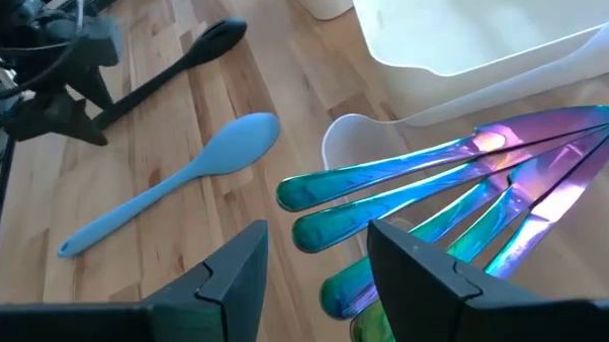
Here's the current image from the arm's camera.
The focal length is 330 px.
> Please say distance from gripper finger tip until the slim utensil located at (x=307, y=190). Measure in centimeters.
About 6.3 centimeters.
